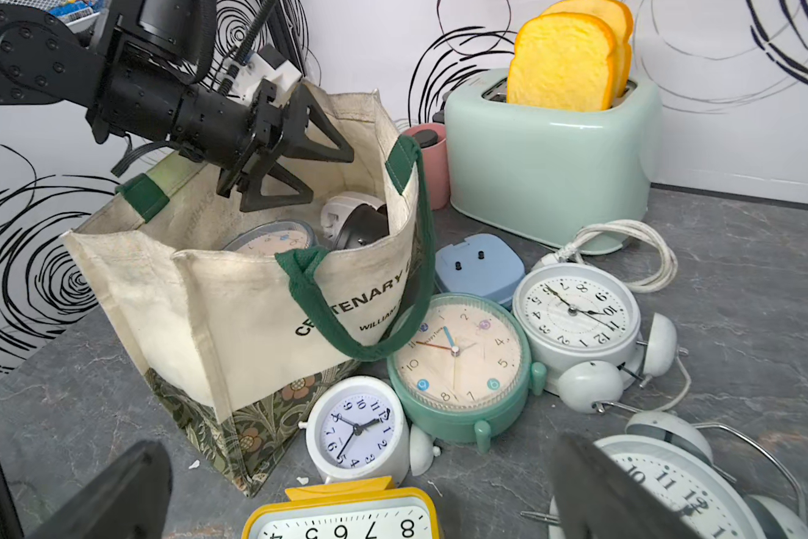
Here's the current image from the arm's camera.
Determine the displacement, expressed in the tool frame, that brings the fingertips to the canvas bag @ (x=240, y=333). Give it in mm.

91 to the left, 116 down and 175 forward

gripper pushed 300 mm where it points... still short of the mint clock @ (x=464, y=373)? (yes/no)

No.

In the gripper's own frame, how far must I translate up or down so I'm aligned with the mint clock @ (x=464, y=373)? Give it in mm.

177 down

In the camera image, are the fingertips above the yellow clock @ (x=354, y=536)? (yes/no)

Yes.

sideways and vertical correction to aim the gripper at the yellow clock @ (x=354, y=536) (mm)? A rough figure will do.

6 to the left and 233 down

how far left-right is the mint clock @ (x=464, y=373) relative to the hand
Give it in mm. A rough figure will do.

87 to the right

